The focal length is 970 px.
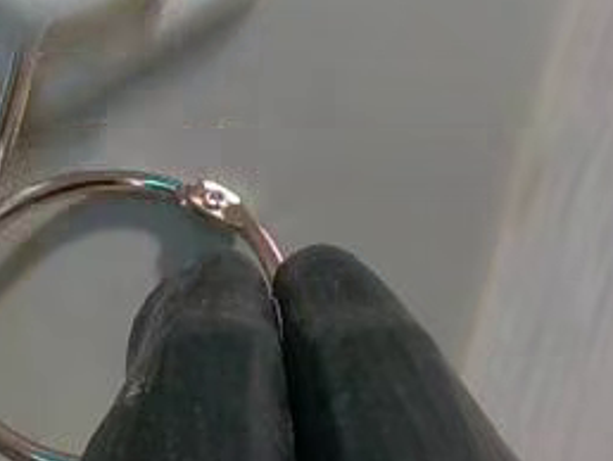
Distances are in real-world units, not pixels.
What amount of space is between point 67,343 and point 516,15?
65 mm

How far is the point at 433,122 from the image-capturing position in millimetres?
113

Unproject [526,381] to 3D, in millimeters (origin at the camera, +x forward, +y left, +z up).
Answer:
(115, -25, -17)

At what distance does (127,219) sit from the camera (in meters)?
0.114

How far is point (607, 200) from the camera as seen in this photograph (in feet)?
0.376

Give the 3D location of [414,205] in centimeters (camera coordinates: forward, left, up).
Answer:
(11.4, -1.2, 0.3)

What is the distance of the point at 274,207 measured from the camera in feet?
0.372

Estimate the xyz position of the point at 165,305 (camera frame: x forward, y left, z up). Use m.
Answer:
(0.091, 0.014, -0.007)

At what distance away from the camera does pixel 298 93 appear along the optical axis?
113 mm

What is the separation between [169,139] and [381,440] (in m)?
0.057

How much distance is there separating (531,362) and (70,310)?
5.4 centimetres

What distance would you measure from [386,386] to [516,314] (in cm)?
4.7

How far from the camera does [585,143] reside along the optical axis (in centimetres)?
11.4

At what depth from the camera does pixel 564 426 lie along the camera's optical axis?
0.377 ft

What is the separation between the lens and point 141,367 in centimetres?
7.4

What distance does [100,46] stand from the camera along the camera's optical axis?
0.375 feet

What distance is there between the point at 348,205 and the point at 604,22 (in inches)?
1.40
